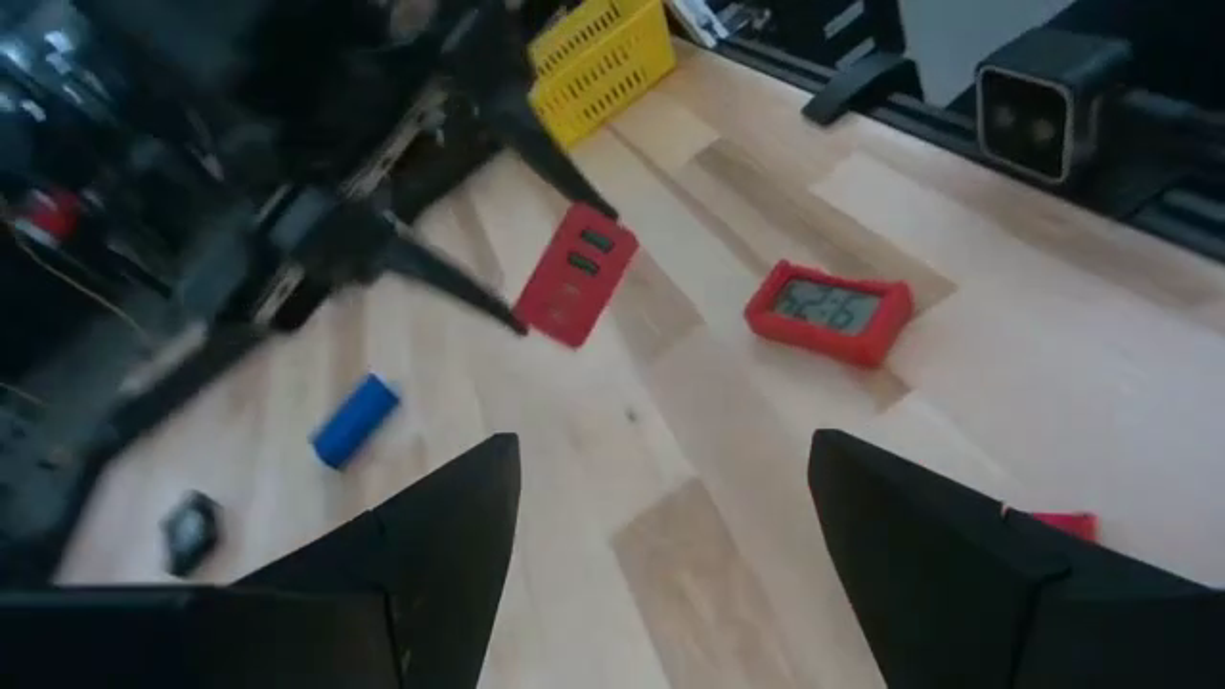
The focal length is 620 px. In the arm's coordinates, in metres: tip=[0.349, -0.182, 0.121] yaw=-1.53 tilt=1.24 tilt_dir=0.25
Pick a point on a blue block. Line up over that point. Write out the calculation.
Blue block: at (358, 418)
Spot straight below the gripper: (870, 687)
Offset right in the picture ≈ -0.268 m
Offset up in the picture ≈ 0.203 m
Picture right, in the arm's axes = (cos(yaw), sin(yaw)) = (cos(-1.53), sin(-1.53)) = (0.041, -0.999)
Picture up, in the arm's axes = (-sin(yaw), cos(yaw)) = (0.999, 0.041)
Move = offset right × picture right + offset up × picture up = -0.268 × (0.041, -0.999) + 0.203 × (0.999, 0.041) = (0.192, 0.276) m
Goal = tip + move = (0.349, -0.182) + (0.192, 0.276) = (0.541, 0.094) m
Length of the move = √(0.192² + 0.276²) = 0.336 m
Lined up already (within 0.02 m)? 0.336 ≥ 0.02, so no
